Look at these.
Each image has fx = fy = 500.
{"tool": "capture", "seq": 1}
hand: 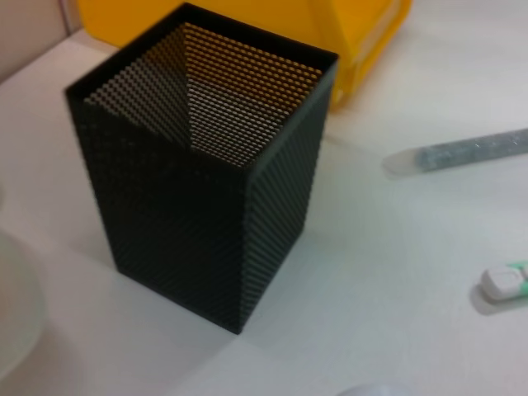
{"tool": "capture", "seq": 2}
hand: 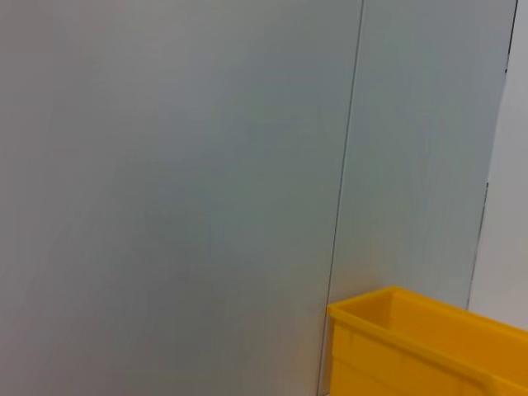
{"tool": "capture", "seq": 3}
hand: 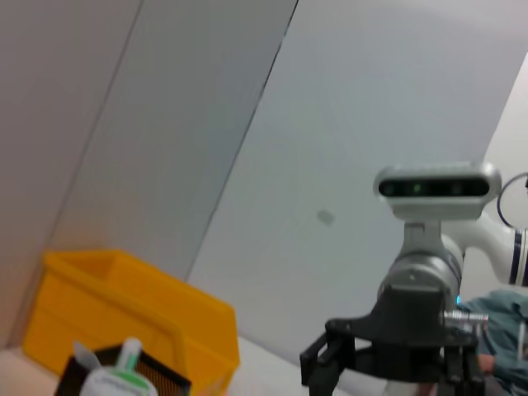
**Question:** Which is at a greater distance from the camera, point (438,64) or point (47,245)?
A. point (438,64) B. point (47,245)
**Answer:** A. point (438,64)

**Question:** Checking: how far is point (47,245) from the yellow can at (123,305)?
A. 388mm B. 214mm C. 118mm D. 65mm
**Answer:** C. 118mm

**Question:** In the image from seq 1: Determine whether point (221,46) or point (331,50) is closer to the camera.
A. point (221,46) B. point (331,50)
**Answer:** A. point (221,46)

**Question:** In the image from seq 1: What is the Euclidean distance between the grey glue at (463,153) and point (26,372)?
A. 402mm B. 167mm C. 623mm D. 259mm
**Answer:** D. 259mm

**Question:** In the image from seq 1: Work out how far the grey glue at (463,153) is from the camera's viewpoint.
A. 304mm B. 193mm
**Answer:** A. 304mm

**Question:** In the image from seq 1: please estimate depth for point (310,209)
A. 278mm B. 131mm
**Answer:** A. 278mm

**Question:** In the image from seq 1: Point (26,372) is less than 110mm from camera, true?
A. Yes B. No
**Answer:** B. No

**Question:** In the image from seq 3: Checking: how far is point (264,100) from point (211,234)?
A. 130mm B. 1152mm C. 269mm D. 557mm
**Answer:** C. 269mm

